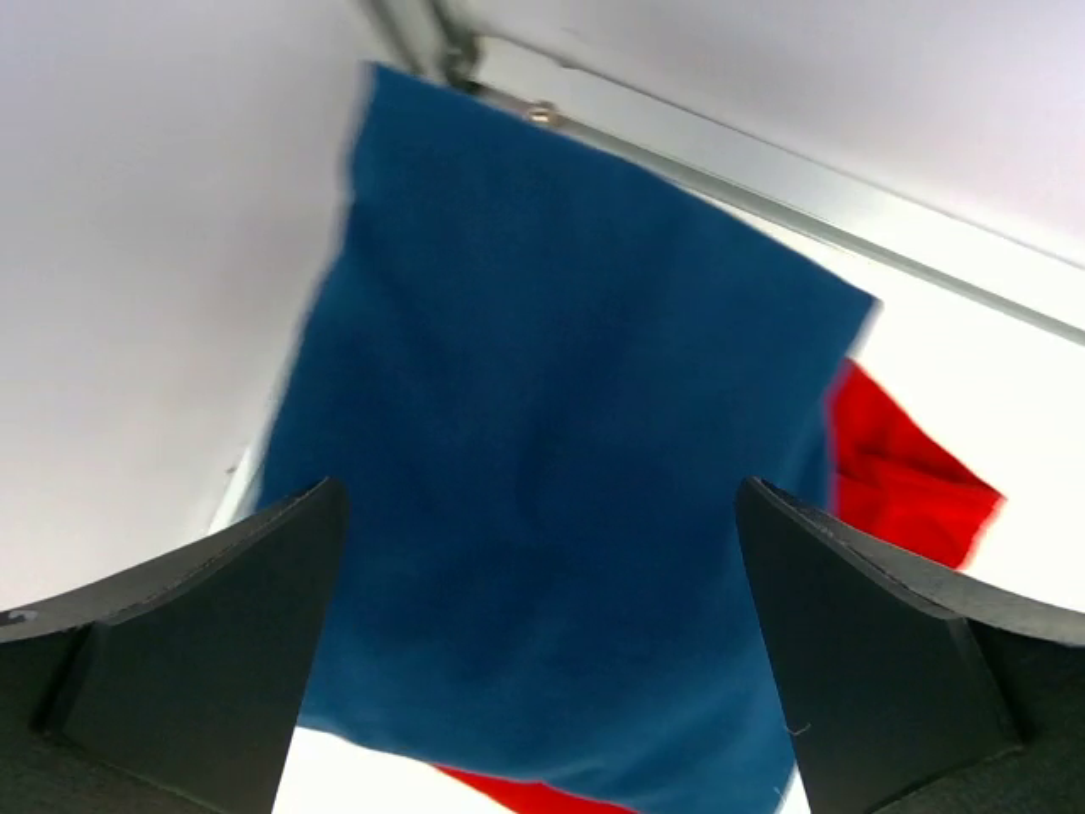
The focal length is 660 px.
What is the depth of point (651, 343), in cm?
17.4
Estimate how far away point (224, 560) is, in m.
0.10
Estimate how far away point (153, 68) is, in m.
0.19
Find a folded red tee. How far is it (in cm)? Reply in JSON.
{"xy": [899, 475], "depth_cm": 21.1}
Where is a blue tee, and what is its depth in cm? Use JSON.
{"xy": [543, 341], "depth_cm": 17.1}
